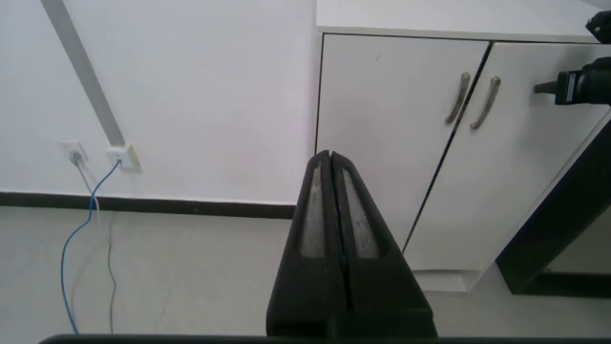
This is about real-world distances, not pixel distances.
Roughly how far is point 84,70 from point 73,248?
643 mm

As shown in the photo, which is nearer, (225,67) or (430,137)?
(430,137)

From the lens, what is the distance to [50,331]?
2.860ft

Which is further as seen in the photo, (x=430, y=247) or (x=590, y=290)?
(x=590, y=290)

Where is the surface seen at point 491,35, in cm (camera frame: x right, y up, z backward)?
(27.2, 20.4, -45.2)

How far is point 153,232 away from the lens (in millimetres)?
1131

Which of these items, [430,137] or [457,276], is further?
[457,276]

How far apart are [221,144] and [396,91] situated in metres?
0.613

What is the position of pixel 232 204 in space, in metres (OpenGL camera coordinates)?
(-0.263, -0.102, -1.149)

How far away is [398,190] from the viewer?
68.1 centimetres

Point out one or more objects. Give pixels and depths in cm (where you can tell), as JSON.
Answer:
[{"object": "wall socket", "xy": [68, 148], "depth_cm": 99.5}, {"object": "blue cable", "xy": [64, 264]}, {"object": "pale floor", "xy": [191, 287], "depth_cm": 99.4}]

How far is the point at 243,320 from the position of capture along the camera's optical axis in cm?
93.0

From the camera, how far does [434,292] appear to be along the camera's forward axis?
3.304 ft

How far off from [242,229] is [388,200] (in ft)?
2.056

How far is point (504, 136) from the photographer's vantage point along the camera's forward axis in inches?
22.57

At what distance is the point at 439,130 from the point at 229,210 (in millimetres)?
827

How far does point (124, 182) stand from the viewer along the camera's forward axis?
1.092 meters

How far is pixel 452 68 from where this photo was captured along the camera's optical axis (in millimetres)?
486
